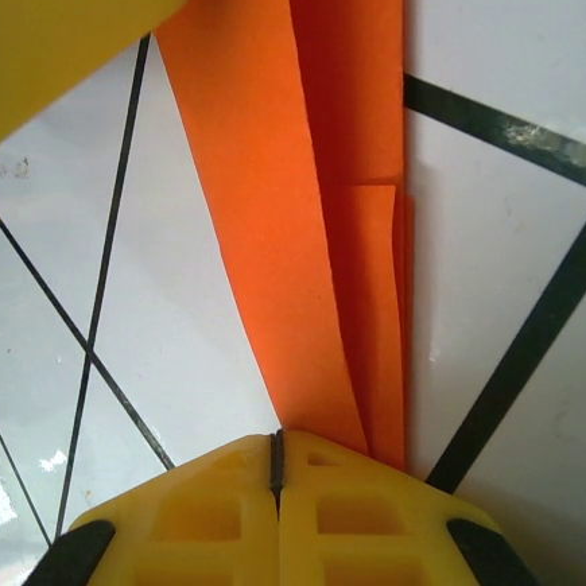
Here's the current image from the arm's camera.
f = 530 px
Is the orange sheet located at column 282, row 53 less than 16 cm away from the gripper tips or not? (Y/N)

Y.

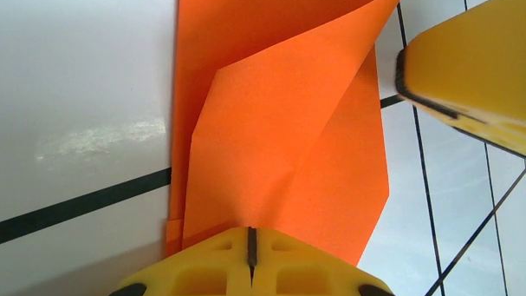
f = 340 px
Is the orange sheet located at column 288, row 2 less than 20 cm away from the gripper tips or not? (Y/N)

Y.

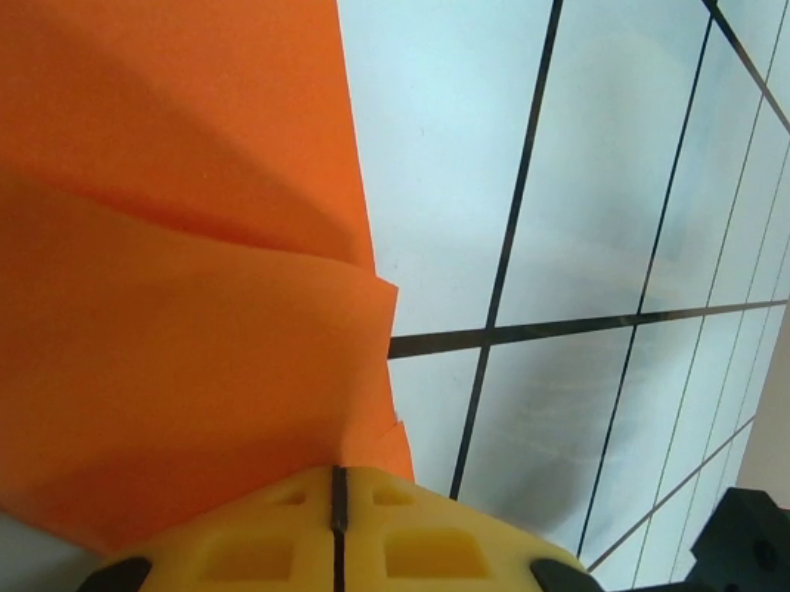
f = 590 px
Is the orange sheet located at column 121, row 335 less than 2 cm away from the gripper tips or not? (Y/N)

N.

